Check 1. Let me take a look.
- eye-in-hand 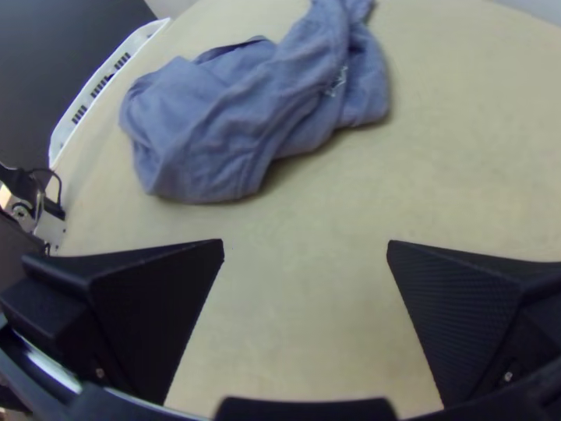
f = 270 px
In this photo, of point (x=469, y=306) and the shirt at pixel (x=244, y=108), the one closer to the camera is point (x=469, y=306).
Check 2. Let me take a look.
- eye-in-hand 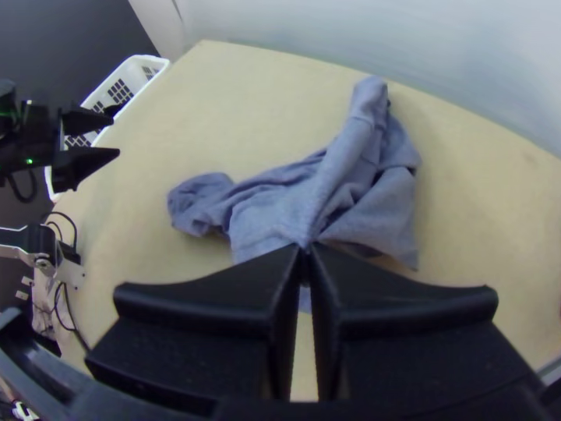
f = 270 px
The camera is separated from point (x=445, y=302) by 1.5in.
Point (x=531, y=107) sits 13.2in from the camera.
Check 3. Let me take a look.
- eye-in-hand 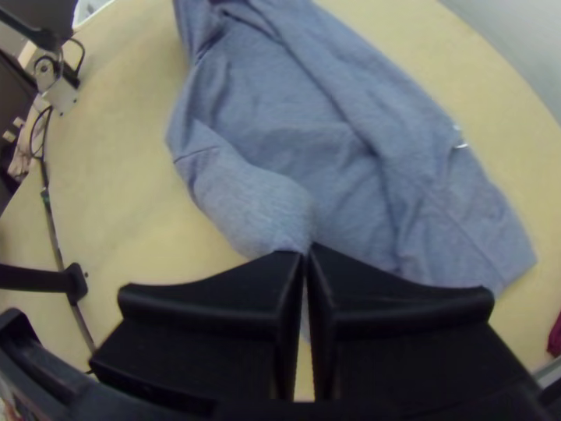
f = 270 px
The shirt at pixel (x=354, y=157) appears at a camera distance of 10.4in.
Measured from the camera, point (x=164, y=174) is 11.5in away.
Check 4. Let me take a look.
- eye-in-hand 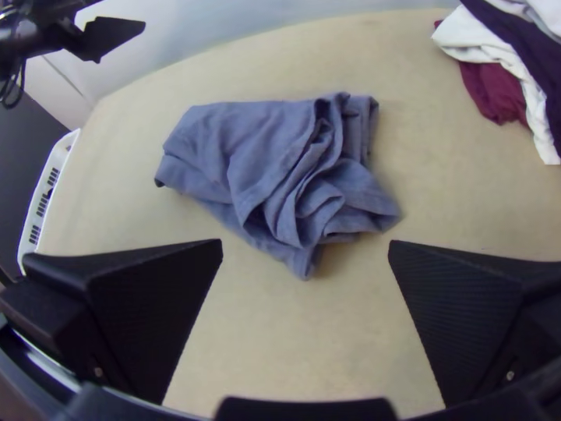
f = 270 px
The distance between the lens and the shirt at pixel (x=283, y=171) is 9.4in.
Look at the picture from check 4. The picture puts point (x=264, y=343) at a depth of 9.7in.
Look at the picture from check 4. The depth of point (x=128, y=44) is 25.2in.
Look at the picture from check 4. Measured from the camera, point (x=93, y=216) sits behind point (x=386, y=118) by 7.0in.
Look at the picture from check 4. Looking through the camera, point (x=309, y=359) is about 8.8in away.
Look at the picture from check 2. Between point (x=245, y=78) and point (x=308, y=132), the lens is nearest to point (x=308, y=132).
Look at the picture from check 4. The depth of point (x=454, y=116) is 9.6in.
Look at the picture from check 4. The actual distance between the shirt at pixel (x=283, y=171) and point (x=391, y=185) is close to 4.3in.
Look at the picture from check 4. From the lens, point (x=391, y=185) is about 9.9in away.
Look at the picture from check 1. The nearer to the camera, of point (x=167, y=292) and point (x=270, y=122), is point (x=167, y=292).
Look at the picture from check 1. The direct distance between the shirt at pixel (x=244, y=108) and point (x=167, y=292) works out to 6.7in.
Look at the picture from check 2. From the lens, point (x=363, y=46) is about 20.5in away.
